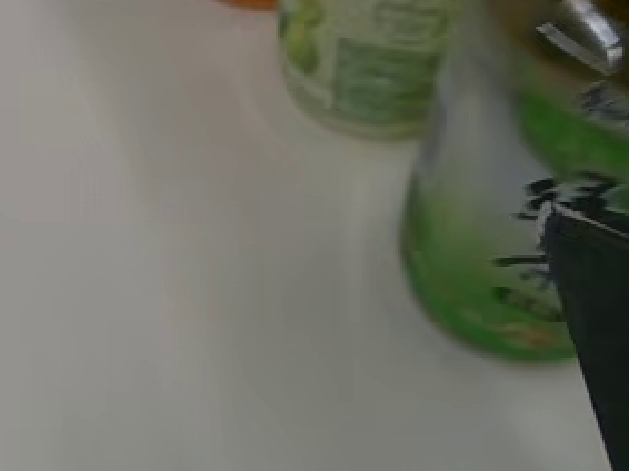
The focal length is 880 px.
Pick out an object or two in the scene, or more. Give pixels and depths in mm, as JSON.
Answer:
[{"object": "green-capped tea", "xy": [610, 58], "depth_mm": 160}]

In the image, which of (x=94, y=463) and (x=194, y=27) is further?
(x=194, y=27)

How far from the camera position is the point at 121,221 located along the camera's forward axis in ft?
0.835

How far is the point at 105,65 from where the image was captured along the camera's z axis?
0.289 metres

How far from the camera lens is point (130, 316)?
0.238 meters

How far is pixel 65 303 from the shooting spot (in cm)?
23.9

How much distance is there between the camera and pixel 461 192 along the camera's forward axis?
8.16 inches

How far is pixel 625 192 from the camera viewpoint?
18.0cm

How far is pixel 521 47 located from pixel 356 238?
9.9 centimetres

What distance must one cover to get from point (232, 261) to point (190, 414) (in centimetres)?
4.6

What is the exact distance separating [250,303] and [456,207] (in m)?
0.065

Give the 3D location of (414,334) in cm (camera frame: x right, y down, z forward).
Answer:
(2.5, 2.6, 24.1)

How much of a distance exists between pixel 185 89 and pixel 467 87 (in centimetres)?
12.4

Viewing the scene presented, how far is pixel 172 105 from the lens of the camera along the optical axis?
280 mm

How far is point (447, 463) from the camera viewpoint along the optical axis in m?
0.223

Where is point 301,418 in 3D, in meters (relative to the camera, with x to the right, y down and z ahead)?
(-0.004, 0.046, 0.227)
